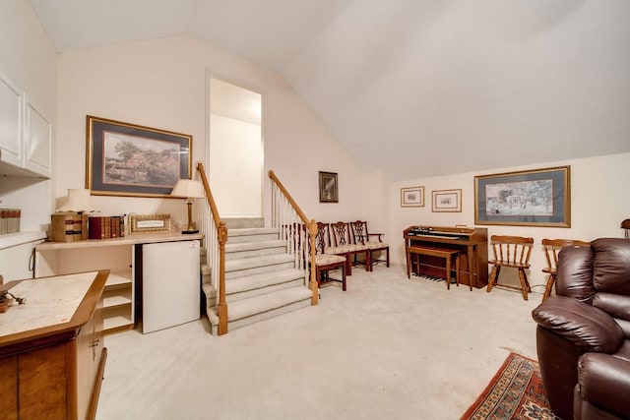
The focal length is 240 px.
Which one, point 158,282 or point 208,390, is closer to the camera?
point 208,390

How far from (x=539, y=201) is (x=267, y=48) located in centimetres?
464

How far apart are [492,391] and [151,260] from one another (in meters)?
2.95

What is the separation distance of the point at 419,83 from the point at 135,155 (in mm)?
3825

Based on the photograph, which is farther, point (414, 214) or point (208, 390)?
point (414, 214)

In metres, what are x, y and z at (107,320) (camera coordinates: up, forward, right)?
(-1.08, 2.34, -2.03)

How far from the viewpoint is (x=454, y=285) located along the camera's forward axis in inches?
147

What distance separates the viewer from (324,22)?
3244 mm

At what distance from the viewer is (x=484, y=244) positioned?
3.80m

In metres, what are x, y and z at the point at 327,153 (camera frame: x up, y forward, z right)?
(1.18, 5.02, 0.26)

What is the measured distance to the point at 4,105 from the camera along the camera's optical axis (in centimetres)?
147

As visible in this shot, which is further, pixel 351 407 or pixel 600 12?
pixel 600 12

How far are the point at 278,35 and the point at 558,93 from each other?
3570mm

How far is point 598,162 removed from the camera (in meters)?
3.02

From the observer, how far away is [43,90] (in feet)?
7.05

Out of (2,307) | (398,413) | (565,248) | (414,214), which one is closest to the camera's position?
(2,307)

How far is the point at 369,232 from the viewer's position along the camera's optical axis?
5.39m

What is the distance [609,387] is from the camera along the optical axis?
38.7 inches

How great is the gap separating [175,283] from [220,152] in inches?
129

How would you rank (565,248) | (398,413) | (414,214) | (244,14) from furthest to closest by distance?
1. (414,214)
2. (244,14)
3. (565,248)
4. (398,413)

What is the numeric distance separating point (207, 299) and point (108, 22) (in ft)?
9.69

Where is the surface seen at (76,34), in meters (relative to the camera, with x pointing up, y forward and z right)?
(1.71, 2.34, -2.33)

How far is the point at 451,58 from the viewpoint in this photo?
9.47 feet
